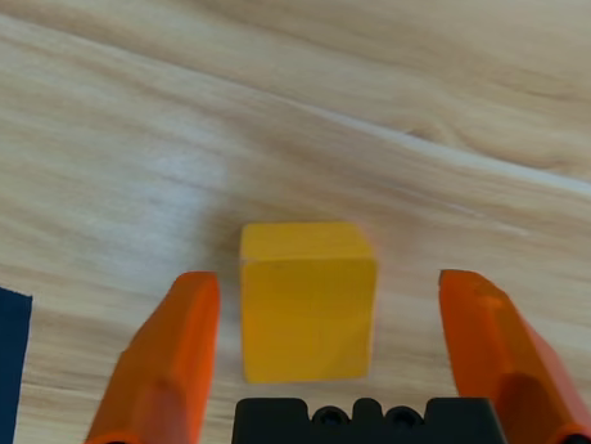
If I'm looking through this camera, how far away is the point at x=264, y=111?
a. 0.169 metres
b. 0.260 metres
a.
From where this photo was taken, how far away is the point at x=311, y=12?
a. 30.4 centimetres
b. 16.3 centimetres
b.
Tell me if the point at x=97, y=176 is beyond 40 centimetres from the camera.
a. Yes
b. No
b.
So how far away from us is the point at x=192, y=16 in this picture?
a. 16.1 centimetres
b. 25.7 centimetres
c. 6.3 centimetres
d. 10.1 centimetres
a.
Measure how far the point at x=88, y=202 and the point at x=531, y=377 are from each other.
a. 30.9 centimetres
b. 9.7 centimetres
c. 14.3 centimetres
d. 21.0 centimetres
c.
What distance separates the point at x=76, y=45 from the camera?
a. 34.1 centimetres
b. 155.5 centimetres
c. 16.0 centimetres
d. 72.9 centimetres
c.
